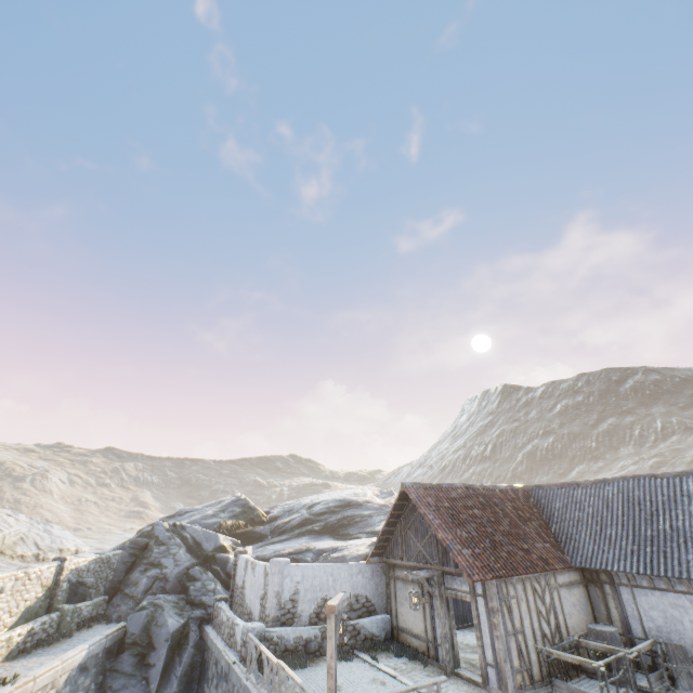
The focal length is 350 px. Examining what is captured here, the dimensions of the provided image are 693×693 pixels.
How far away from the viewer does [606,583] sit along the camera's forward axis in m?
12.8

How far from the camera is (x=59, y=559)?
17.5 m

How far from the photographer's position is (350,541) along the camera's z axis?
80.4 ft

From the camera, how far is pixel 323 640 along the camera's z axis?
1355cm

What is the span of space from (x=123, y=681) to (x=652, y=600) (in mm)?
21553

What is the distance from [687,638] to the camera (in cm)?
1080

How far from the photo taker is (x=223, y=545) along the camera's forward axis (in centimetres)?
2216

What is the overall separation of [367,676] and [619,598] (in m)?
9.33

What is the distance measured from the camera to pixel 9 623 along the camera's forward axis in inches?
575

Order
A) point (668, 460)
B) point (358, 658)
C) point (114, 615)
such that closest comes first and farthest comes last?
point (358, 658)
point (114, 615)
point (668, 460)

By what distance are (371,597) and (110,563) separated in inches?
690

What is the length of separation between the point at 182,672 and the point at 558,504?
18752 millimetres

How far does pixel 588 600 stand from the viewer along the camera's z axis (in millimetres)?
13039

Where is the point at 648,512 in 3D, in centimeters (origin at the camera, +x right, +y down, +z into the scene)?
(1101, 607, 1265)

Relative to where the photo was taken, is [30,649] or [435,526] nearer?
[435,526]

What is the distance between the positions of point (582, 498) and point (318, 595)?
12.0 m

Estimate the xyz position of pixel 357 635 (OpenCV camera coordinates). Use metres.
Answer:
(0.46, 11.68, 14.02)

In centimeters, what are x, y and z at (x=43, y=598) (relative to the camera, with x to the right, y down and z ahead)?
(-1437, 1195, 1645)

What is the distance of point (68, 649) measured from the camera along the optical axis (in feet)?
47.9

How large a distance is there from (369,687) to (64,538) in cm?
2595

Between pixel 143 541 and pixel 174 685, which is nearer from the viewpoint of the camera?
pixel 174 685

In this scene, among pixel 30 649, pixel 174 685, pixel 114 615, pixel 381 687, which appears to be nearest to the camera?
pixel 381 687

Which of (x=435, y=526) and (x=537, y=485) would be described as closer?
(x=435, y=526)
